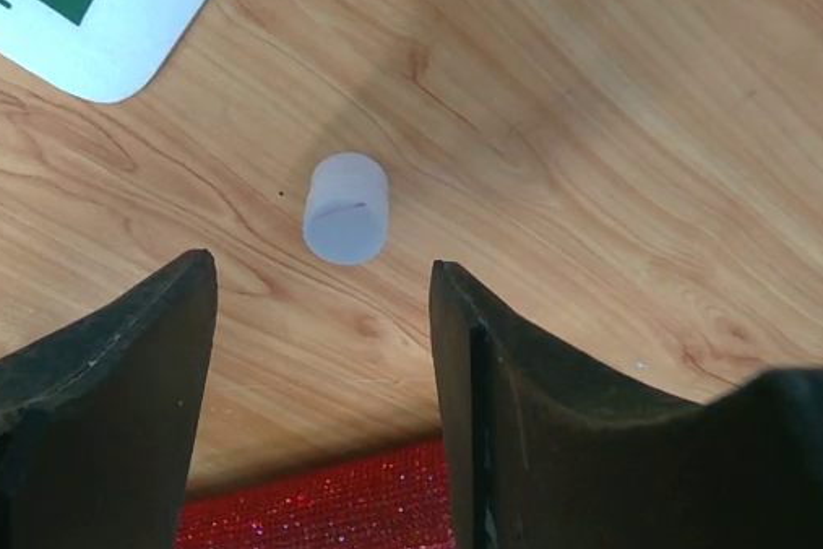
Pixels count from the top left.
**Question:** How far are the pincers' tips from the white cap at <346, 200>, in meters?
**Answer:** It measures 0.018 m.

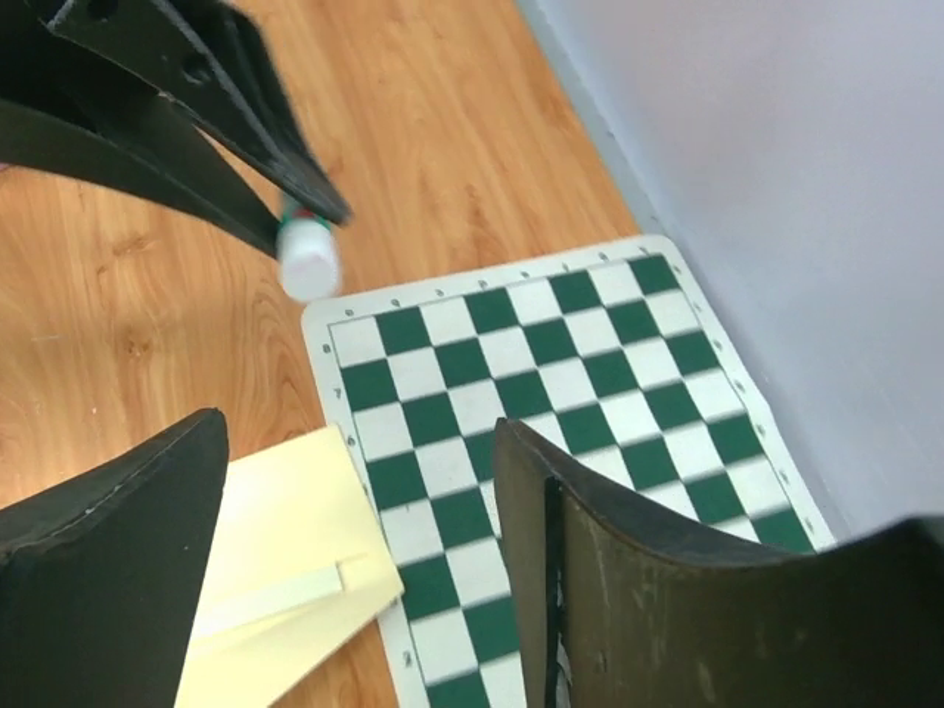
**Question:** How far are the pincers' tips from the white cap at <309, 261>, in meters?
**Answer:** It measures 0.079 m.

